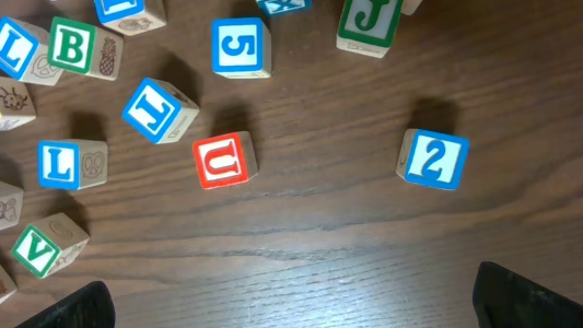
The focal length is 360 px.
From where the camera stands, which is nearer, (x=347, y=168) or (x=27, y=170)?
(x=347, y=168)

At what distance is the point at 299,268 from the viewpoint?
9.67 inches

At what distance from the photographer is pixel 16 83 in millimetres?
248

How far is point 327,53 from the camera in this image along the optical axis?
22.8cm

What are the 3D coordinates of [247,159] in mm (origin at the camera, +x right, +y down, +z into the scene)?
(-27, -3, 217)

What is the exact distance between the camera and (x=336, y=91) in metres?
0.230

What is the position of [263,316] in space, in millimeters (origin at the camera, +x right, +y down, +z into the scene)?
(-21, 111, 253)

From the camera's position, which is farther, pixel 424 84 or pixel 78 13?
pixel 78 13

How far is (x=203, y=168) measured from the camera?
214 millimetres

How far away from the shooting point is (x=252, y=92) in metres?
0.236

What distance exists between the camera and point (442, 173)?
198mm

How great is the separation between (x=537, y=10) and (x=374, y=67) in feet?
0.318

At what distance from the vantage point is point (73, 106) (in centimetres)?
25.3

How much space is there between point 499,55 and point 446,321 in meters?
0.174

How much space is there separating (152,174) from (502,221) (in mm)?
236

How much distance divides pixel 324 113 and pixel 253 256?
0.111 m

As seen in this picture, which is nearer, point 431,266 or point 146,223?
point 431,266

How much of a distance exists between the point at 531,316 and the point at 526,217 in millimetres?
179

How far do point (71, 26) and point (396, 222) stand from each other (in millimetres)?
239

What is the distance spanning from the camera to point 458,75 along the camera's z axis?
220 millimetres

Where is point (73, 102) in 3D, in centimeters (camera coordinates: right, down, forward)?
(-15.7, -4.5, 25.2)
